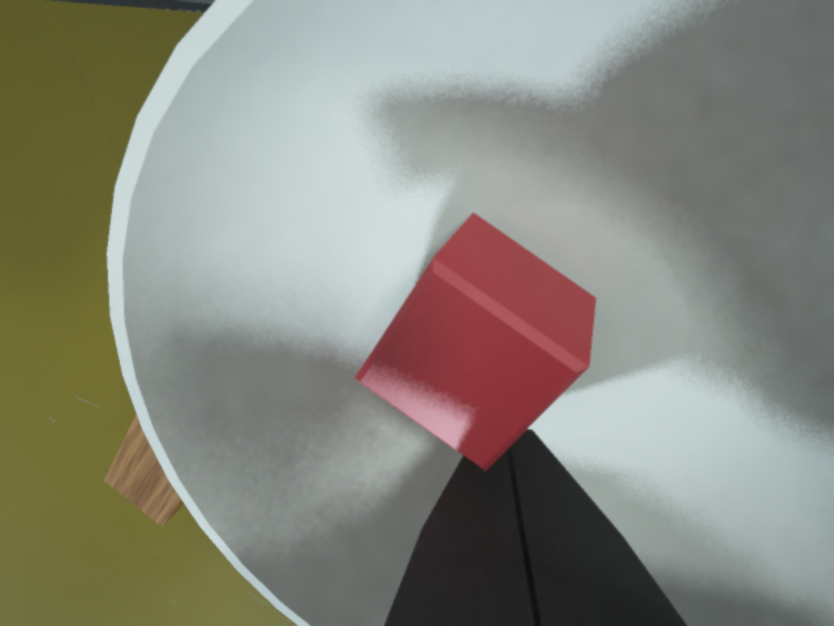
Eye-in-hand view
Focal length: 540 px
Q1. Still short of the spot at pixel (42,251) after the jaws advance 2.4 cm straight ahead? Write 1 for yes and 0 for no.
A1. 1

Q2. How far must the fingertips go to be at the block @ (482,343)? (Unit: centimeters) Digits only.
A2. 3.9

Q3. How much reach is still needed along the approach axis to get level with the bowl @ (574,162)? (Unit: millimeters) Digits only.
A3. 13

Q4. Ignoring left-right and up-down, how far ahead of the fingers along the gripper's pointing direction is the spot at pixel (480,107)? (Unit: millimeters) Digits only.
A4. 13

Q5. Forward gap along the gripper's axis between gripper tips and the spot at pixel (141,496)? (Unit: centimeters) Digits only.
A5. 2.8

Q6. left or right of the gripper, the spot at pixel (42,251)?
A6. left

